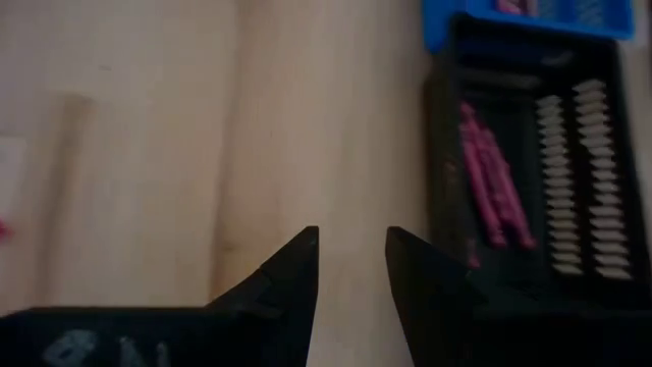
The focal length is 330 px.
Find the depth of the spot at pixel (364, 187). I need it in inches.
7.9 inches.
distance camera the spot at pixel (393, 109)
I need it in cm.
21.2 centimetres.
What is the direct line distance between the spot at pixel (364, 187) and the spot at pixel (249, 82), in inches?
3.6 inches.
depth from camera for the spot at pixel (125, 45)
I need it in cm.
17.9 centimetres.
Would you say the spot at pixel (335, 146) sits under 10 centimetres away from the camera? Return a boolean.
False
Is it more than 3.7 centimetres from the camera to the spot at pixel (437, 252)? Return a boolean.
True
